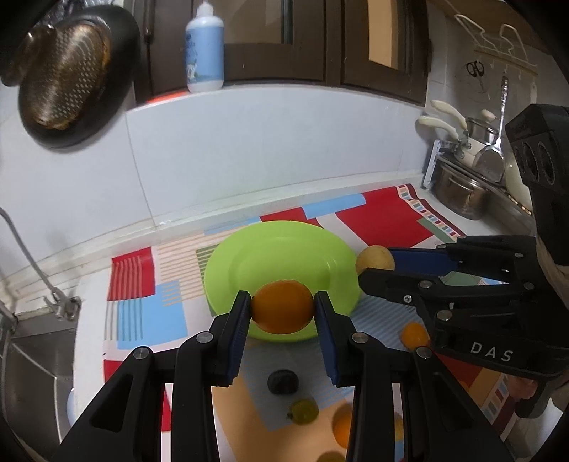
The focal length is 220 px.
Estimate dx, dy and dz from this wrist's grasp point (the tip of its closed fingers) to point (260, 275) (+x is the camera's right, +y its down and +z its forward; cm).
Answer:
(-3.0, 1.3, 17.3)

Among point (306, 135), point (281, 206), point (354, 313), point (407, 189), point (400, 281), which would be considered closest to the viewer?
point (400, 281)

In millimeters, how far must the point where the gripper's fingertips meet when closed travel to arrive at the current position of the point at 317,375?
133

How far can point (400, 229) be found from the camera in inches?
15.65

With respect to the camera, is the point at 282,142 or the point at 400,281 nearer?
the point at 400,281

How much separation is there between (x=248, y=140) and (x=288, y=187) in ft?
0.403

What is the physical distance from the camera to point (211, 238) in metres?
0.356

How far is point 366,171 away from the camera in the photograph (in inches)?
18.23

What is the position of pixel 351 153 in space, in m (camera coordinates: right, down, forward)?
(0.146, -0.184, 0.417)

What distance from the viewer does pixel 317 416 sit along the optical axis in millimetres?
155

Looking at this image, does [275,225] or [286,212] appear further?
[286,212]

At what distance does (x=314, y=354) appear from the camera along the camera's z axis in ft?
0.717

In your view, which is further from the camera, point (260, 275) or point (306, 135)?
point (306, 135)

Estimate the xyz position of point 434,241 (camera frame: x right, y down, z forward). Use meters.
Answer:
(0.312, 0.001, 0.369)

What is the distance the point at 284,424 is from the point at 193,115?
0.396 metres

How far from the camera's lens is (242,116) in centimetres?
29.1

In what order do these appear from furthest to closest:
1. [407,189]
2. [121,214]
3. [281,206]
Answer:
[407,189], [281,206], [121,214]

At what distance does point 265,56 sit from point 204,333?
42.4 centimetres

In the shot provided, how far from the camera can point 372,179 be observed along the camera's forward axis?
47.2cm

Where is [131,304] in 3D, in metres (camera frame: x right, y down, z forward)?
(-0.217, 0.091, 0.252)

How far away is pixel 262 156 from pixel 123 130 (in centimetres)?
23.2

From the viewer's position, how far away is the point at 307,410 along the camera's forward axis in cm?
15.3

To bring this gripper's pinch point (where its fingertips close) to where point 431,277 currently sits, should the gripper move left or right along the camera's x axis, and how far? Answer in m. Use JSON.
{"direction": "right", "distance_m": 0.076}

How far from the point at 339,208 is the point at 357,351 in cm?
39.4

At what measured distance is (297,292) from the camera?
0.107 meters

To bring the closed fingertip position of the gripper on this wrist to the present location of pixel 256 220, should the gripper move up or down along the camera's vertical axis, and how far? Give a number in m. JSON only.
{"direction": "up", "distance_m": 0.072}

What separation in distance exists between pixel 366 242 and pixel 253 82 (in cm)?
35.1
